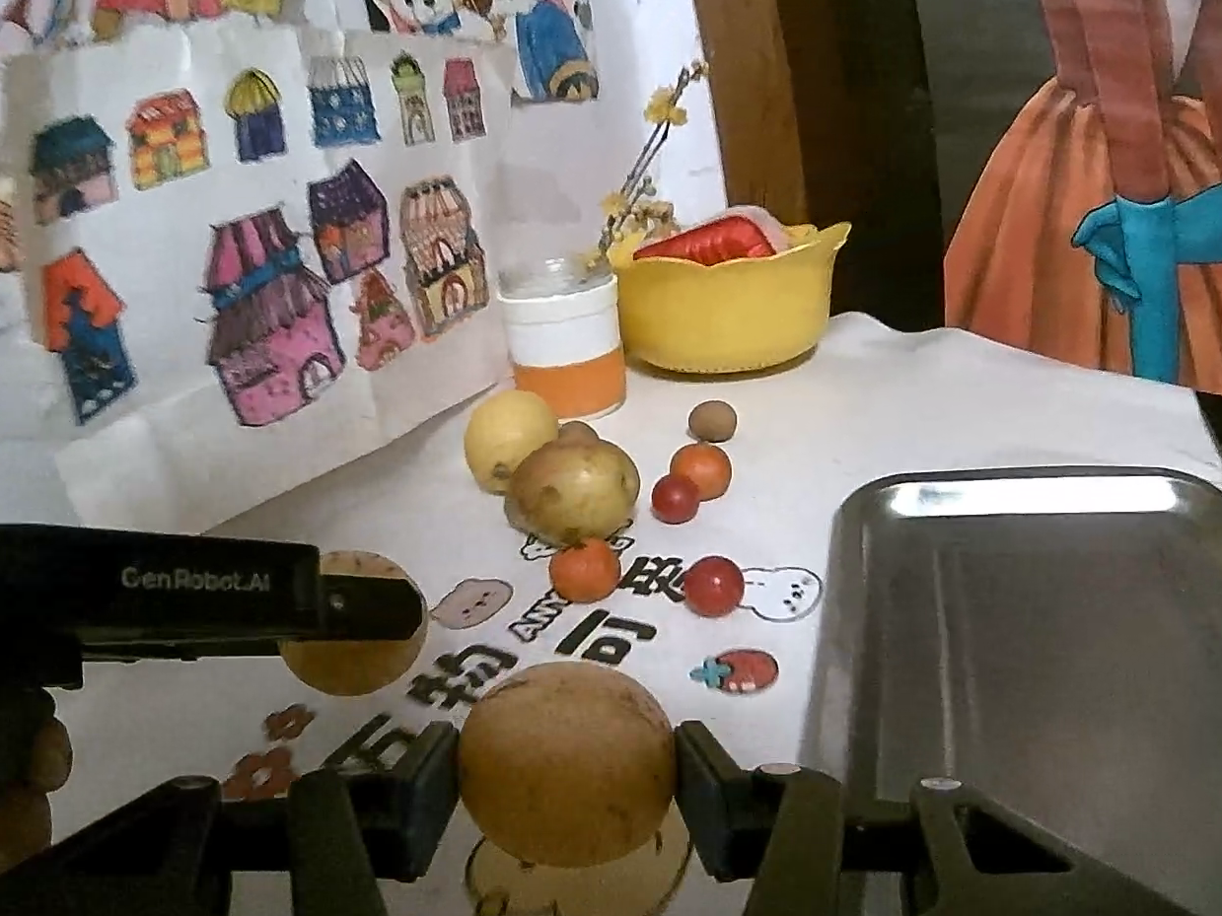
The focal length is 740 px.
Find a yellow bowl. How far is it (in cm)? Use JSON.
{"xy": [736, 316], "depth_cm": 48.7}
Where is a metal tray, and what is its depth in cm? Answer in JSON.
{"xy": [1098, 649], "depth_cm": 22.3}
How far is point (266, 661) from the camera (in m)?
0.314
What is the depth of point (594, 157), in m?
0.568
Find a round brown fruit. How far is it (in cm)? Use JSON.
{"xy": [566, 755], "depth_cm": 12.4}
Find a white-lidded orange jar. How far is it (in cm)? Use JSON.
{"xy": [560, 307], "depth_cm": 46.0}
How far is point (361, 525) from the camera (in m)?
0.420
